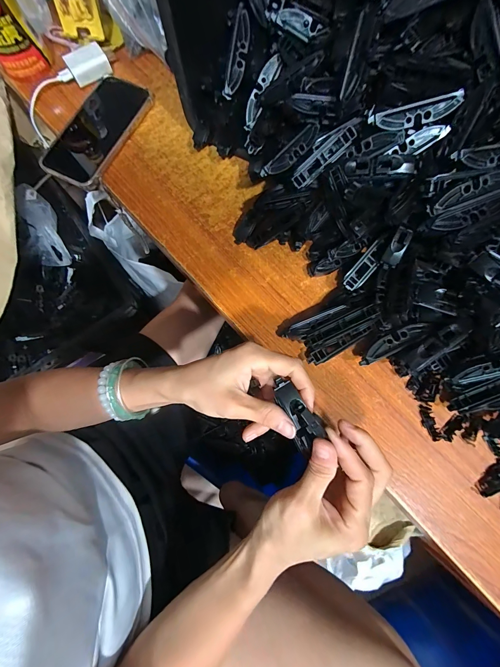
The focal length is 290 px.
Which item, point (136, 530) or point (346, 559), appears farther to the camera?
point (346, 559)

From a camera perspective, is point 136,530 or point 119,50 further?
point 119,50

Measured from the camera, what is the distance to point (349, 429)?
0.219m

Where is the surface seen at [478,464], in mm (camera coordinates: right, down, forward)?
(230, 132, 288)

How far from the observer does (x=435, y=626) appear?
2.047 ft

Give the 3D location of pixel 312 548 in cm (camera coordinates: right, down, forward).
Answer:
(4.4, 15.0, 20.0)

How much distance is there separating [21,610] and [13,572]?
21 millimetres

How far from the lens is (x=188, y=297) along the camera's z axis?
527 mm

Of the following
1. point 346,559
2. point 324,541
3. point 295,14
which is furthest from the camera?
point 346,559

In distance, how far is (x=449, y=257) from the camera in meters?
0.274

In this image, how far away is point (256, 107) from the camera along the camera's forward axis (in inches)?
13.11

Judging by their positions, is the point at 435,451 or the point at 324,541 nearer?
the point at 324,541

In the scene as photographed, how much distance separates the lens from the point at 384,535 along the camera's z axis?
60.9 centimetres

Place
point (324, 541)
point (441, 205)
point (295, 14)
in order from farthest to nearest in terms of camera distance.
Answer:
point (295, 14) → point (441, 205) → point (324, 541)

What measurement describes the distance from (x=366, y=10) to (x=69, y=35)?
434mm

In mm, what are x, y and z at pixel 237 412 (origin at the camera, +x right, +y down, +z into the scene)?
(-10, 61, 221)

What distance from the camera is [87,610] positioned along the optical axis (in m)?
0.212

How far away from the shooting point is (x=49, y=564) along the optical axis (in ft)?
0.645

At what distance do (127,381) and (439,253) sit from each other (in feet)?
1.060

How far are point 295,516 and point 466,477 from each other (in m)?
0.202

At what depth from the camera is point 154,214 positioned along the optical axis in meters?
0.368

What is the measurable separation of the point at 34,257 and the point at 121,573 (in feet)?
2.391

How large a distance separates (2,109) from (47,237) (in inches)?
9.97
